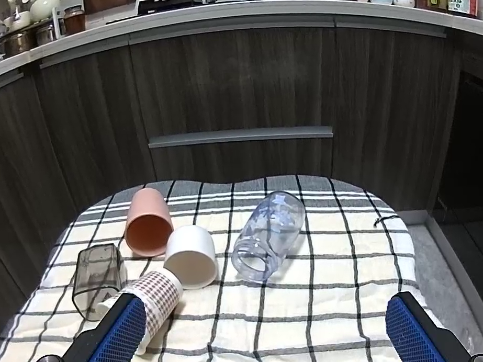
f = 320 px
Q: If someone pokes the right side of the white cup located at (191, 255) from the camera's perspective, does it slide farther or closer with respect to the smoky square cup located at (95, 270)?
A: closer
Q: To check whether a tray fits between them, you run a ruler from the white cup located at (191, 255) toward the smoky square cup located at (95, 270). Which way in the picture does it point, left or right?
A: left
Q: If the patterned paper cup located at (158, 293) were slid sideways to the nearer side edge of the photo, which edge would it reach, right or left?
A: left
